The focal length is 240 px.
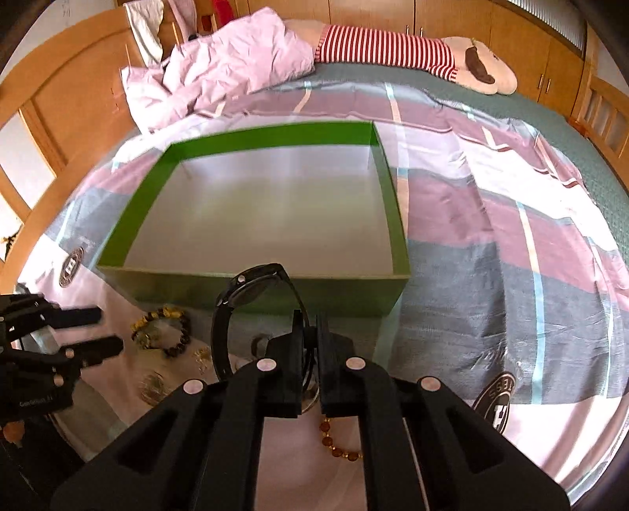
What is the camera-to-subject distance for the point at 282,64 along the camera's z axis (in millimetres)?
500

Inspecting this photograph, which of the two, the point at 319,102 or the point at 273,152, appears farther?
the point at 319,102

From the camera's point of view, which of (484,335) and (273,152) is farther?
(273,152)

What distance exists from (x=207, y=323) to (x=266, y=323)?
5.9 cm

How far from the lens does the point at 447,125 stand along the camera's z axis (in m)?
0.37

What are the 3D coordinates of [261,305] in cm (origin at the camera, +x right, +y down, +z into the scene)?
(-4.0, 4.0, 19.4)

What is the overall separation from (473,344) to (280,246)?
21.2cm

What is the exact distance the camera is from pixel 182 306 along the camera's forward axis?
0.711 feet

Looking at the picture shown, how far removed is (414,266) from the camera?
0.22 meters

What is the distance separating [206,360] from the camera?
18.9cm

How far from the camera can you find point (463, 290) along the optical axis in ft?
0.66

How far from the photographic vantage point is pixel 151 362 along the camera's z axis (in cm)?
18.7

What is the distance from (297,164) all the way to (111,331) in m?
0.32

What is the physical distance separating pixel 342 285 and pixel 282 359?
0.08 metres

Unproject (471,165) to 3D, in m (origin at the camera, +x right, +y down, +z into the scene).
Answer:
(0.254, -0.143, 0.301)

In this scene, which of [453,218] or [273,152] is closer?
[453,218]

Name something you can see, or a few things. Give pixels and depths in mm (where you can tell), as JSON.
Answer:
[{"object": "crumpled pink duvet", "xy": [220, 67], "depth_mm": 463}, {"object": "amber bead bracelet", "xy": [337, 451]}, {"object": "green box", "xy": [157, 287], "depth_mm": 182}, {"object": "striped plush toy", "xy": [393, 47]}, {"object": "black watch", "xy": [252, 291], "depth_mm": 121}]

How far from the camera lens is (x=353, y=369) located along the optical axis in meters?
0.07
